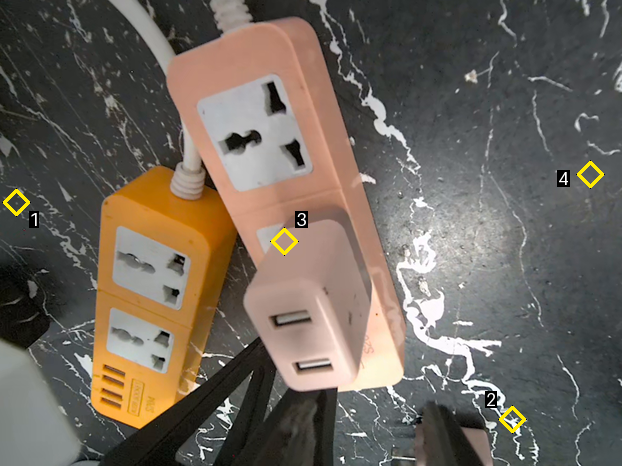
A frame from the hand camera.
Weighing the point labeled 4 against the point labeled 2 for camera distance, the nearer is the point labeled 4.
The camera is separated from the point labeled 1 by 220 mm.
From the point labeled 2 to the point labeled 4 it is 154 mm.
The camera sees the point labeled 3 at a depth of 120 mm.
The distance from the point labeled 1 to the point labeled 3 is 179 mm.
